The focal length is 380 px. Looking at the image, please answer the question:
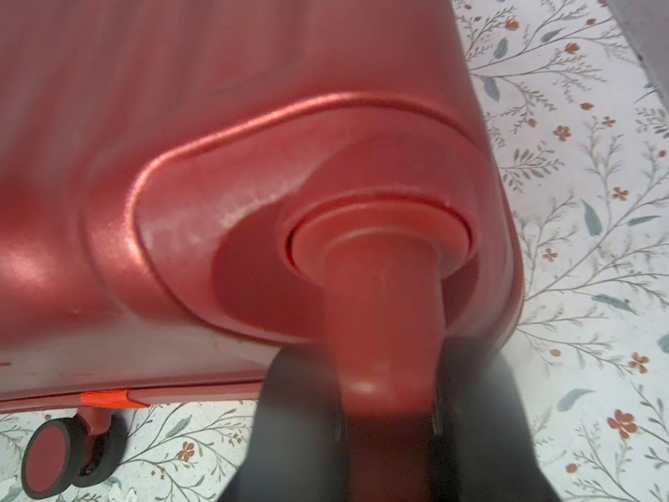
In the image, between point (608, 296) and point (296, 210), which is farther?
point (608, 296)

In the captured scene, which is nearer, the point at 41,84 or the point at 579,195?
the point at 41,84

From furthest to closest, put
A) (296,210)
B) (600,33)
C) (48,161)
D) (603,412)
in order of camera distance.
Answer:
(600,33) → (603,412) → (48,161) → (296,210)

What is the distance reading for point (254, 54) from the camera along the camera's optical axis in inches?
3.41

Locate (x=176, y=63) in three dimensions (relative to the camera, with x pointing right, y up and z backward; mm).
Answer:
(-37, 42, -94)

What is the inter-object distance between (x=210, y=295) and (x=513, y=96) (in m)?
0.403

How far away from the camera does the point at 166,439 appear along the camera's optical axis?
38.5cm

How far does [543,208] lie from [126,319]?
1.141ft

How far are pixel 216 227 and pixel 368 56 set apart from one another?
46 mm

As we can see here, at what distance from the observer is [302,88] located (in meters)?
0.074

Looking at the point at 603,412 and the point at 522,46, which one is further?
the point at 522,46

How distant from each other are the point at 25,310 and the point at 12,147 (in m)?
0.038

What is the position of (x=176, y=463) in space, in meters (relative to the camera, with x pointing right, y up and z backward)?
(-0.138, -0.177, -0.375)

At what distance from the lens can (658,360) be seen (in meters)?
0.272

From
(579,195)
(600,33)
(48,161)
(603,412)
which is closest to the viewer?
(48,161)

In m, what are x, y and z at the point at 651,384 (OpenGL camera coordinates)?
(0.252, -0.099, -0.269)

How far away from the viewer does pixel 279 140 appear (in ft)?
0.248

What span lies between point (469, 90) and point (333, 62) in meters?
0.031

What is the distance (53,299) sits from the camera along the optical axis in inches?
4.01

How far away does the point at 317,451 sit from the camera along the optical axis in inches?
2.49

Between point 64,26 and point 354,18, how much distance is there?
3.56 inches

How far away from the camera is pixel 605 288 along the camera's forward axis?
0.981 feet

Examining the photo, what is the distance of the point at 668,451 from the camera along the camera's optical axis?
0.255 m
